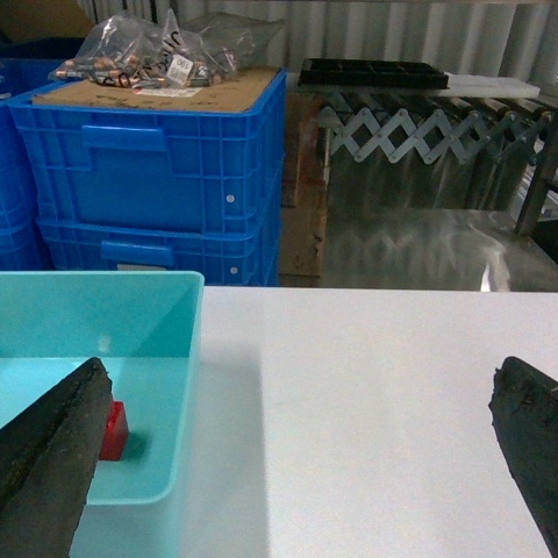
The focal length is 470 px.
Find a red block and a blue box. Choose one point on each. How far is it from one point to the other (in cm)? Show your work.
Red block: at (115, 430), depth ≈ 36.2 cm
Blue box: at (178, 171), depth ≈ 58.7 cm
Gap across the image ≈ 25.9 cm
Depth gap = 58.7 - 36.2 = 22.5 cm
Straight-line distance = √(gap across the image² + depth gap²) = √(25.9² + 22.5²) = 34.3 cm
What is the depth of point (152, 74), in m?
0.74
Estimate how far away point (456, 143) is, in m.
1.41
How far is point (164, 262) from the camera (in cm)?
63.9
